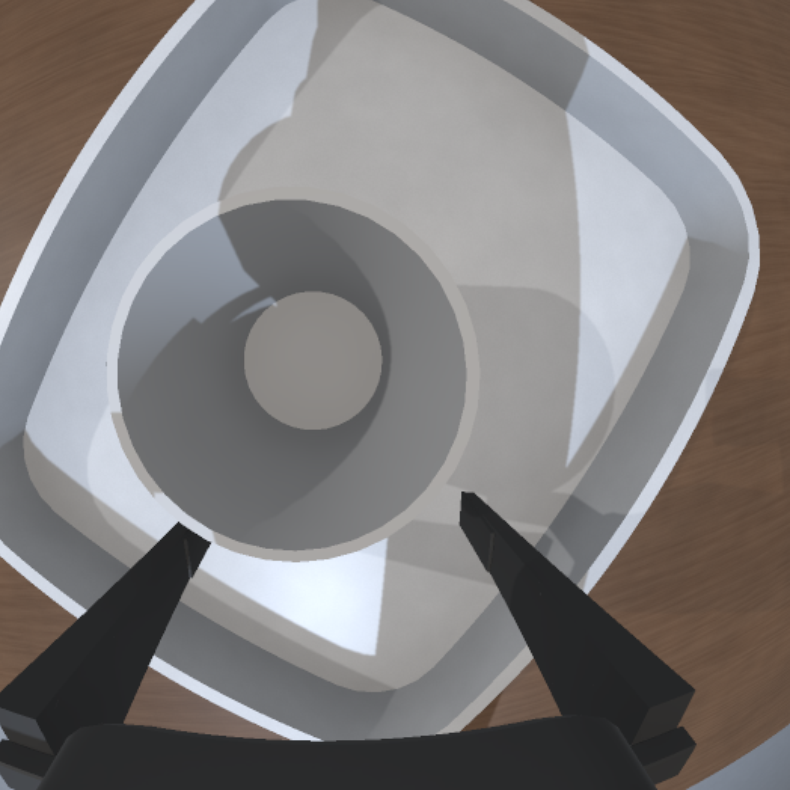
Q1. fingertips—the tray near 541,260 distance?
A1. 128 millimetres.

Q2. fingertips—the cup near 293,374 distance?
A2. 55 millimetres.

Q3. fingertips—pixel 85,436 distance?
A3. 115 millimetres.

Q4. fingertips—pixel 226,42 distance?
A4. 194 millimetres.

